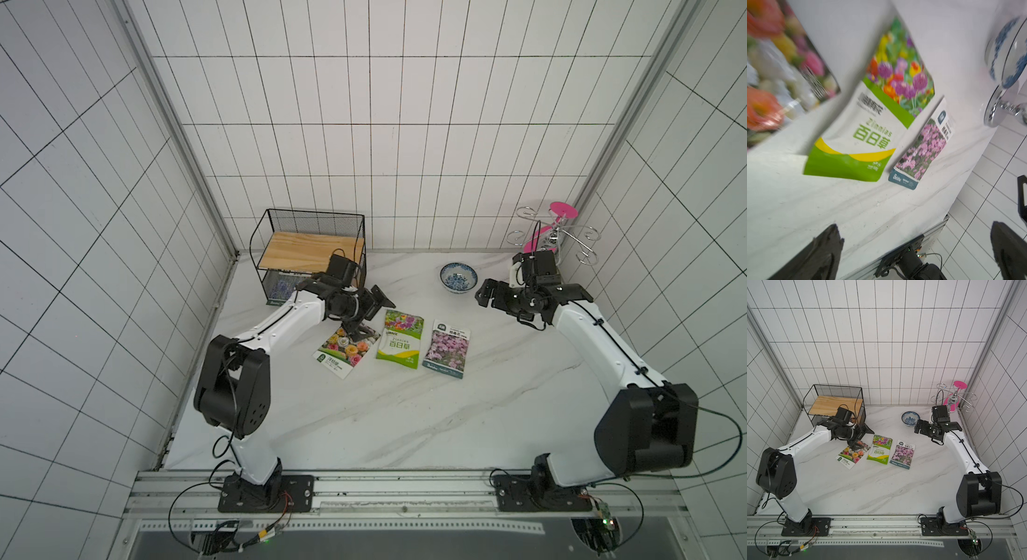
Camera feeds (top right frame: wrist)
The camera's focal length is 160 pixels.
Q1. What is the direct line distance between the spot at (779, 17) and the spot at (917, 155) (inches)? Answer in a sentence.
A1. As the crow flies, the spot at (779, 17) to the spot at (917, 155) is 9.9 in.

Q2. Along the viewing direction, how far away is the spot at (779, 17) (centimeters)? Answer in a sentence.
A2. The camera is separated from the spot at (779, 17) by 11.9 cm.

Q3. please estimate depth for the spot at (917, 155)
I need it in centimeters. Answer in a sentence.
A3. From the lens, the spot at (917, 155) is about 30.4 cm away.

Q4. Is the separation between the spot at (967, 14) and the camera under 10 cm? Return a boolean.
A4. False

